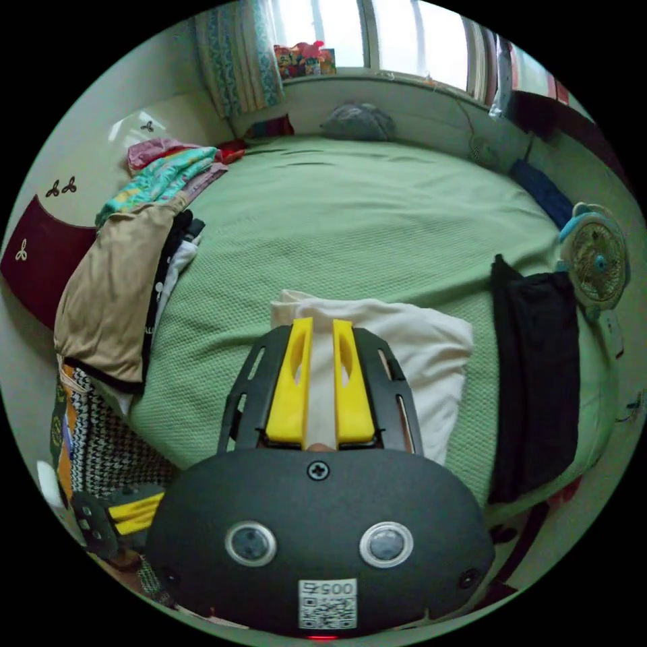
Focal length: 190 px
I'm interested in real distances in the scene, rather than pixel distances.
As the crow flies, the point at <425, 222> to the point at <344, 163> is 45.6 centimeters.
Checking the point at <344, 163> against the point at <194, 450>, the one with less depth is the point at <194, 450>.
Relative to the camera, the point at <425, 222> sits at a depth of 33.7 centimeters.
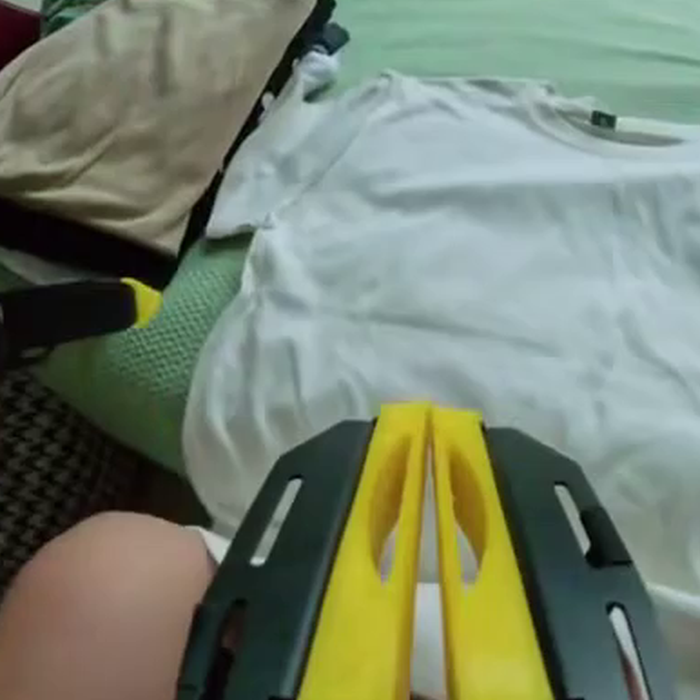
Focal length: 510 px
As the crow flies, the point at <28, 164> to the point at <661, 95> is 61.5 centimeters.
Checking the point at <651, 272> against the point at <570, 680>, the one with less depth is the point at <570, 680>.
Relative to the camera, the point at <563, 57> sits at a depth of 50.6 centimeters.
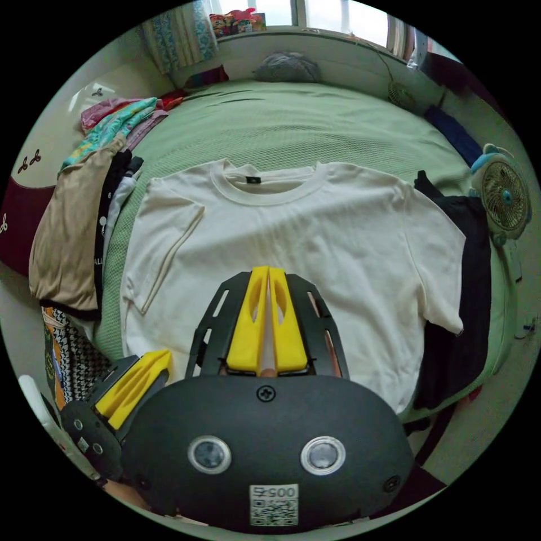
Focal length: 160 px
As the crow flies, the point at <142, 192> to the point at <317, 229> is 36.4 centimeters.
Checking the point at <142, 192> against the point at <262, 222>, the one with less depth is the point at <262, 222>.
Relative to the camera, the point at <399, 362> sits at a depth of 14.4 centimeters.
